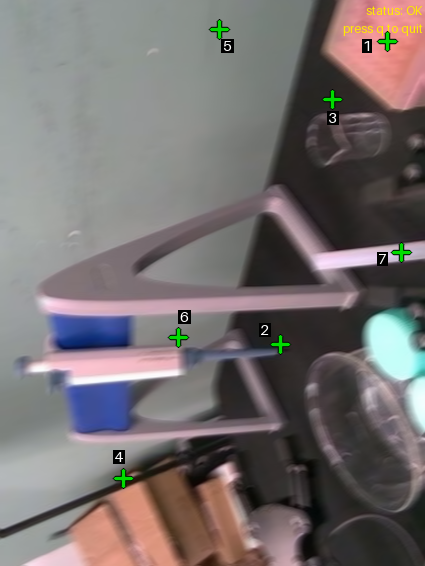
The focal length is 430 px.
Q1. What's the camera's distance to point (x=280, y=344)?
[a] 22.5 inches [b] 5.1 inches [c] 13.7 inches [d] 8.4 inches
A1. [a]

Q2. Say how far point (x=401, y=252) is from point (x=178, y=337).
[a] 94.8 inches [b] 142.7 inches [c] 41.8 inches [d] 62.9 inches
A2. [c]

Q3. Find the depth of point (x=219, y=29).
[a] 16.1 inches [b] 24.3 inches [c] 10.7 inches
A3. [b]

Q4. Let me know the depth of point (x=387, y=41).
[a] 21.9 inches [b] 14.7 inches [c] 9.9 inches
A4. [c]

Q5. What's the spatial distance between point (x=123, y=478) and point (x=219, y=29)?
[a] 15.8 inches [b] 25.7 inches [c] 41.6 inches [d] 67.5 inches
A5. [d]

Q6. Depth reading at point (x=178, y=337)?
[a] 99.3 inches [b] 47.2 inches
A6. [b]

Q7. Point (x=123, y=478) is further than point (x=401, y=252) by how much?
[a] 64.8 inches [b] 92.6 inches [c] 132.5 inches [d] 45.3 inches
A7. [a]

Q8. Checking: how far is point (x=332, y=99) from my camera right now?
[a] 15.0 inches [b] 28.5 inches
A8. [a]

